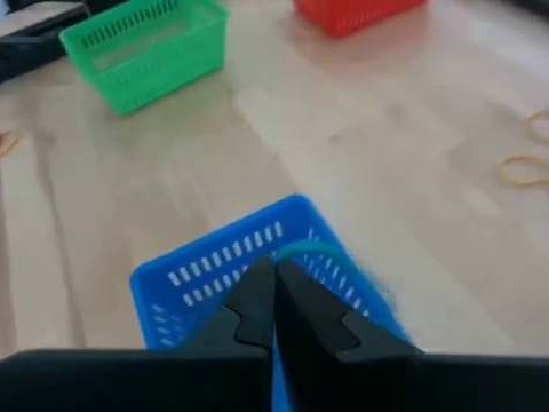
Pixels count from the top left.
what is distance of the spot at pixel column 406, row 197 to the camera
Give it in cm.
about 28.2 cm

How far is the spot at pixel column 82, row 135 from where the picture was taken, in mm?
about 360 mm

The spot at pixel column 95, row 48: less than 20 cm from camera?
no

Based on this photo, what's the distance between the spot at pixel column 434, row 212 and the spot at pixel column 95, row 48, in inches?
about 14.9 in

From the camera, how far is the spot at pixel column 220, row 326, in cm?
about 6.4 cm

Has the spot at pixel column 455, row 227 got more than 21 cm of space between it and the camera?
yes

